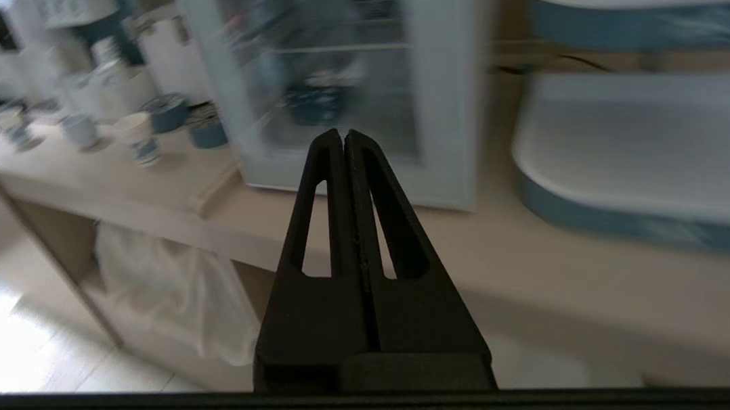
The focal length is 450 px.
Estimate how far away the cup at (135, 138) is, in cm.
92.5
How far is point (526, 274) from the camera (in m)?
0.530
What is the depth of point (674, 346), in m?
0.447
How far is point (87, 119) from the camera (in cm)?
108.5
